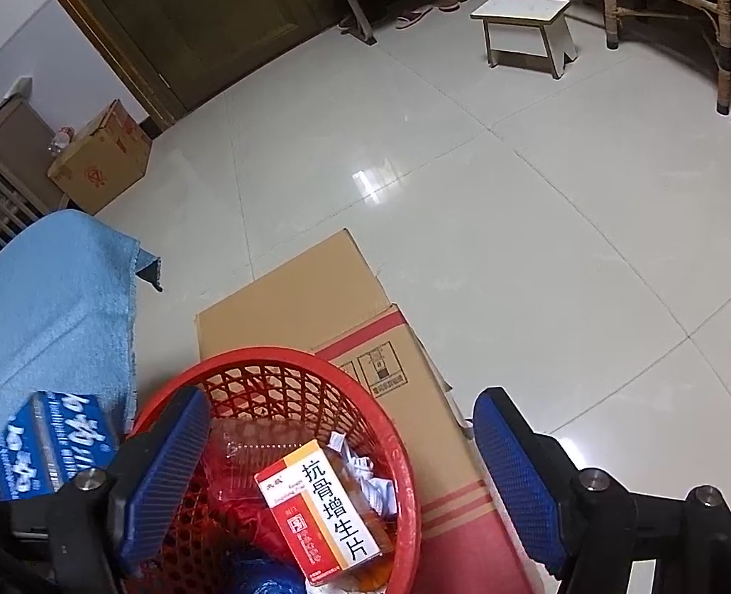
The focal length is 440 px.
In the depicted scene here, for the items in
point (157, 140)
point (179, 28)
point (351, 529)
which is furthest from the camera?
point (157, 140)

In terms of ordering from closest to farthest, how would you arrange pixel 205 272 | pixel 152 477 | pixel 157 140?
pixel 152 477
pixel 205 272
pixel 157 140

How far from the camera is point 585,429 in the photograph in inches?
26.42

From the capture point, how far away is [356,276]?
47.1 cm

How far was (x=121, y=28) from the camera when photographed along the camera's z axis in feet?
5.929

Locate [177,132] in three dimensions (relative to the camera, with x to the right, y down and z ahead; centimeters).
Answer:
(-106.8, -93.7, 220.4)

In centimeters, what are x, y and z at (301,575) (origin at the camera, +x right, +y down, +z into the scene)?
(-4.2, 19.8, 26.2)

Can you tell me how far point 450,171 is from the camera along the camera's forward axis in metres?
1.147

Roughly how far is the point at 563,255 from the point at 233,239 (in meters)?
1.005

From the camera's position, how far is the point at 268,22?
6.931 ft

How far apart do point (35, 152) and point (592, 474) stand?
264.1cm

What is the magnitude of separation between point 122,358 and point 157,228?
5.091ft

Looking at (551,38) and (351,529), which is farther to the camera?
(551,38)

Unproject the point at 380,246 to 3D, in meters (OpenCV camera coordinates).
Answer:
(0.039, -0.127, 1.099)

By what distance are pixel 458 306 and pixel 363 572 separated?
0.719 m

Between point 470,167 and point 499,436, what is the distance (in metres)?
1.122

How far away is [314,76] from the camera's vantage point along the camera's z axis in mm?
1862

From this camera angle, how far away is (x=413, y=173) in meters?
1.204

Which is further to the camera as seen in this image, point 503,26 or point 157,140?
point 157,140

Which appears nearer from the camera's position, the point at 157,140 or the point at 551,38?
the point at 551,38

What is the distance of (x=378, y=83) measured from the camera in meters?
1.575

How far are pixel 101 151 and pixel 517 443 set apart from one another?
7.752ft

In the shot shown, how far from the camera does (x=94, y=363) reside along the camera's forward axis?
0.292 m
